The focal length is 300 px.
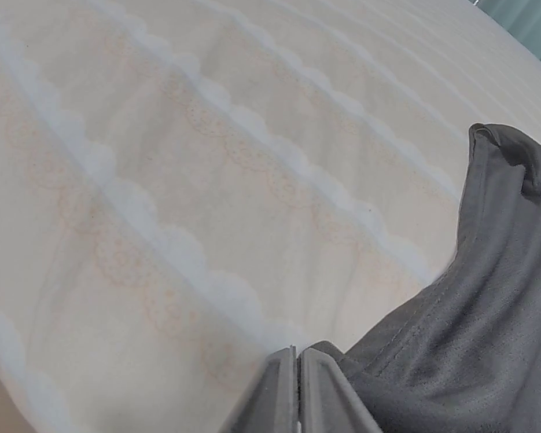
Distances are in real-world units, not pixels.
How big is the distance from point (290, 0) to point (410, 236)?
0.258m

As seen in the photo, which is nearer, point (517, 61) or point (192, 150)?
point (192, 150)

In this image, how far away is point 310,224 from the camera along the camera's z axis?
0.457 feet

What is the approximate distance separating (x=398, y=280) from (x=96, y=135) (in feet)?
0.529

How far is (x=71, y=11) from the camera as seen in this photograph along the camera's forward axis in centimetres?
16.7

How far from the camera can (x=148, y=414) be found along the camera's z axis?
0.089 m

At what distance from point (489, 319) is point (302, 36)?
0.240 m

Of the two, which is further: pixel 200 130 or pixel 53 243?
pixel 200 130

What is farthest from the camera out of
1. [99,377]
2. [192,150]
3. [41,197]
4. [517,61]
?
[517,61]

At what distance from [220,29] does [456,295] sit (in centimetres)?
22.7

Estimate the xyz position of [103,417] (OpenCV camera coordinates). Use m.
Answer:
(-0.058, 0.069, 0.085)

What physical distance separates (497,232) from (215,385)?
0.174m

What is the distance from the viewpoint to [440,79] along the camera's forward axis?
0.874 ft

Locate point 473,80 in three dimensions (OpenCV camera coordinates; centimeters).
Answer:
(25.4, -17.2, 30.5)

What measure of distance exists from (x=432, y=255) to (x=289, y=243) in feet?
0.271

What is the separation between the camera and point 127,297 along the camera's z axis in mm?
105

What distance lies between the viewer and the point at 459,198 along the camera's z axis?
17.9 centimetres

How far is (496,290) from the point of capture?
0.424 ft

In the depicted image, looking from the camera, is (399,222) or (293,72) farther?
(293,72)

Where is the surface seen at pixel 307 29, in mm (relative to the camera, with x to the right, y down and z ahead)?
(30, -163, 233)

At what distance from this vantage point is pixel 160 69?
16.0 cm

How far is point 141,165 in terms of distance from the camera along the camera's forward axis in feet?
0.427

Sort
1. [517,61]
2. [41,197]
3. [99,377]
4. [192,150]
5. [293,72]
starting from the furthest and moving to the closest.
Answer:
[517,61]
[293,72]
[192,150]
[41,197]
[99,377]
